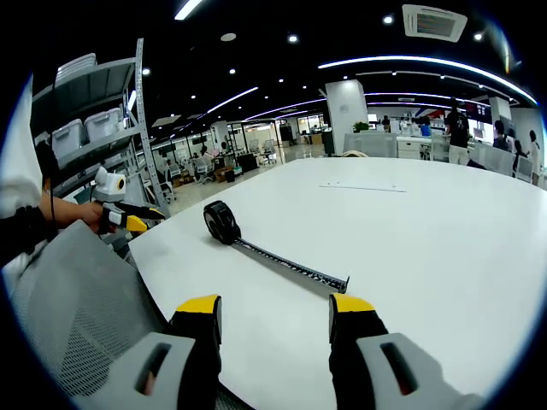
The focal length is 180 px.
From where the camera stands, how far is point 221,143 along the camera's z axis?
5326 millimetres

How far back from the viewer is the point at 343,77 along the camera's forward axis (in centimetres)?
397.0

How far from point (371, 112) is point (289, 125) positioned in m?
3.249

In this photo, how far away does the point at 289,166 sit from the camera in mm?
1045

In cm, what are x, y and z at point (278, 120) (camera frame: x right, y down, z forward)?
(6.4, -299.5, 539.7)

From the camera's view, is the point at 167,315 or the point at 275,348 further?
the point at 167,315

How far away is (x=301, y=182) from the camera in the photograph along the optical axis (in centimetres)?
70.3

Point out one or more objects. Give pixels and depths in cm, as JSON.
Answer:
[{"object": "metal shelf rack", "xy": [140, 98], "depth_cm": 70.2}]

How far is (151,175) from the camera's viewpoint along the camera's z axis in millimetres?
893

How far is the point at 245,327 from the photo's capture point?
0.182m

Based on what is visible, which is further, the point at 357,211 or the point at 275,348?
the point at 357,211

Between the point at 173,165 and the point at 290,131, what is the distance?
381.0cm

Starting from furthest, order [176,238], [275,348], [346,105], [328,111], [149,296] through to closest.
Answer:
1. [328,111]
2. [346,105]
3. [176,238]
4. [149,296]
5. [275,348]

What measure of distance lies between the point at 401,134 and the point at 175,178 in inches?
271.27

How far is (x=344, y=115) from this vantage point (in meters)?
4.525

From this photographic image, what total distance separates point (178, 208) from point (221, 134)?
3.265m

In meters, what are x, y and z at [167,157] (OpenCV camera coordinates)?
(-3.558, -1.754, 4.942)

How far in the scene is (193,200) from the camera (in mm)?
3511
